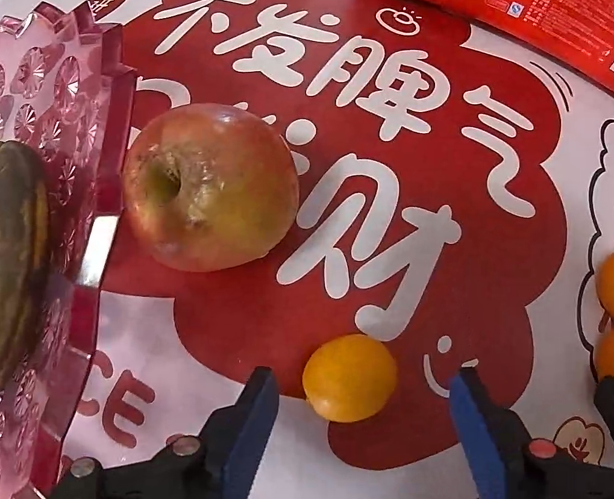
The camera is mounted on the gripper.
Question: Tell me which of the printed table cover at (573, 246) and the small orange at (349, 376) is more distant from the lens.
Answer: The printed table cover

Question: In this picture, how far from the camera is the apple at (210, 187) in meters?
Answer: ~0.113 m

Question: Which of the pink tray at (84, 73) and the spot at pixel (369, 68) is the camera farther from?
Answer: The spot at pixel (369, 68)

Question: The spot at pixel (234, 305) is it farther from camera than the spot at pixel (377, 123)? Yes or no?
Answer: No

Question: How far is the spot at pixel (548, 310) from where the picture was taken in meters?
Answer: ~0.156 m

